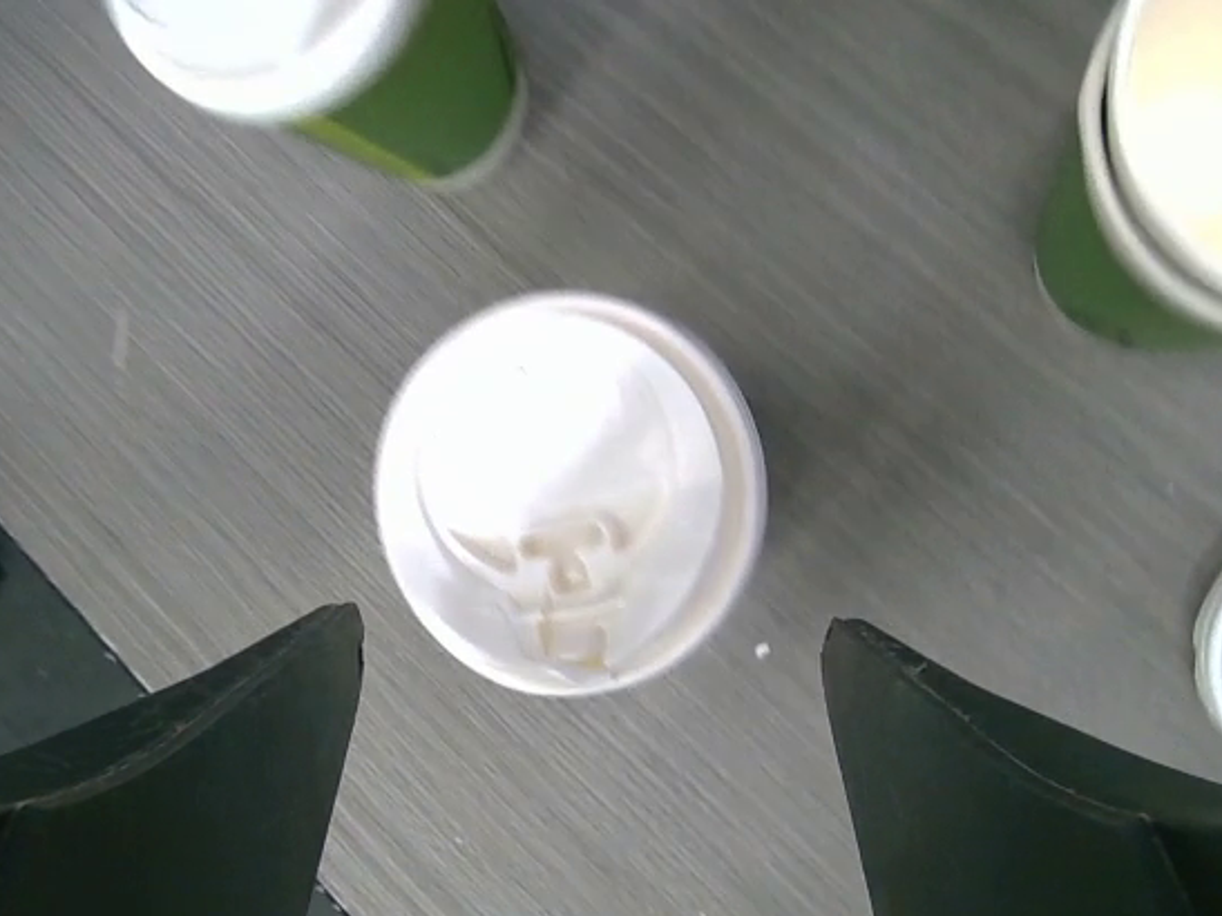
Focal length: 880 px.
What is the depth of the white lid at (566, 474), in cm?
19.8
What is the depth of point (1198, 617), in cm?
25.6
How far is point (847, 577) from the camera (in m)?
0.287
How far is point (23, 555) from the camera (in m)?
0.369
